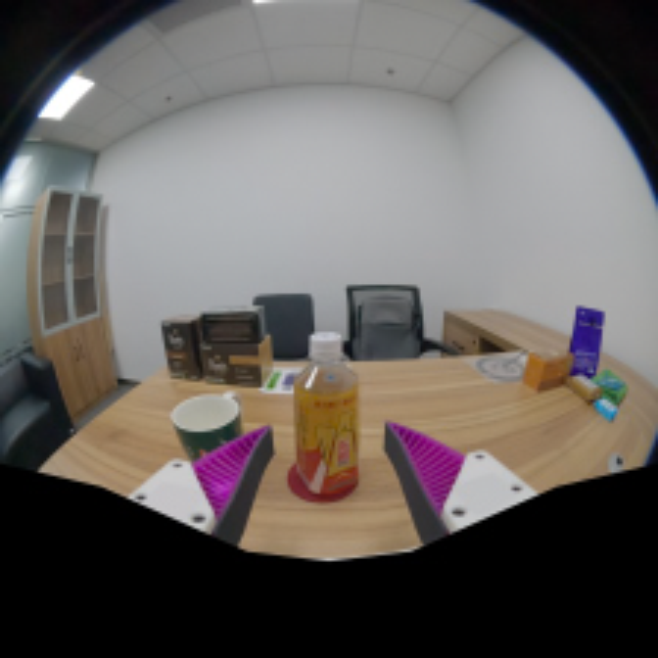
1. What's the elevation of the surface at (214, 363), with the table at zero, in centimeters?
5.2 cm
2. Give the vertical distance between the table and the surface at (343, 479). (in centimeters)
3.6 cm
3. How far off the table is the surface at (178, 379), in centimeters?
0.0 cm
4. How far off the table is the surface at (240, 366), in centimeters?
4.8 cm
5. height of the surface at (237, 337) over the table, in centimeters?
11.2 cm
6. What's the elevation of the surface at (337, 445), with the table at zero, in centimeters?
8.8 cm
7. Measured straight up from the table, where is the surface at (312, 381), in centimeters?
15.4 cm
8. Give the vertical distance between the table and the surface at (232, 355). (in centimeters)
7.2 cm
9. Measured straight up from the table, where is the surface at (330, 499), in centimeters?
0.0 cm
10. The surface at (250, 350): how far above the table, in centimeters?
8.4 cm
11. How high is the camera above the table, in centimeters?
25.3 cm
